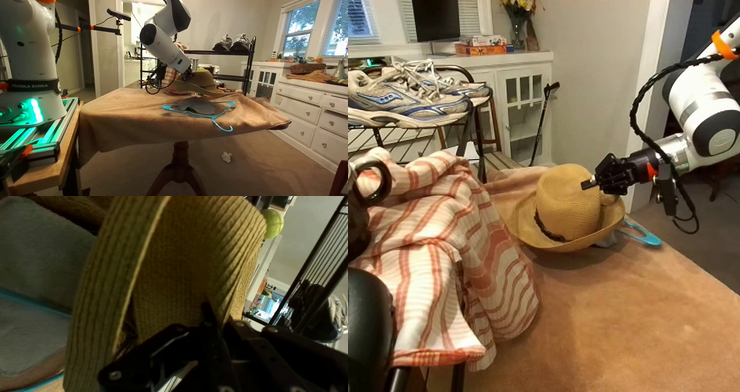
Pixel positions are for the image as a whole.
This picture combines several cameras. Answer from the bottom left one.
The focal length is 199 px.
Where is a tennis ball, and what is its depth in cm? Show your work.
Position in the image: (273, 223)
Edges: (271, 208), (274, 237)
Span in the image = sqrt((274 - 271)**2 + (237 - 208)**2) = 29 px
True span ~ 5.9 cm
Distance from the camera = focal length * true span / span in the image = 199 * 5.9 / 29 = 40.5 cm
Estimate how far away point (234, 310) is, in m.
0.15
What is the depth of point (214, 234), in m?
0.12
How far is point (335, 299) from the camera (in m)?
0.39
